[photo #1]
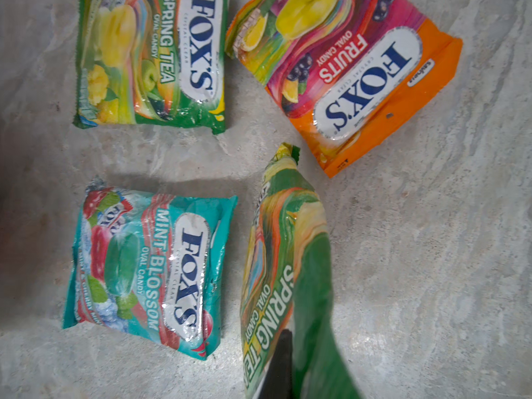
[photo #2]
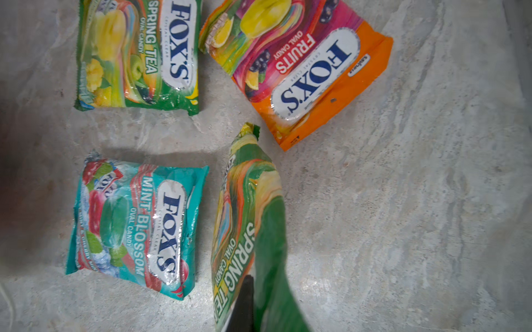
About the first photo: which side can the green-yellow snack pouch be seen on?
Left

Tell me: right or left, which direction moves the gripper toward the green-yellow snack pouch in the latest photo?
Left

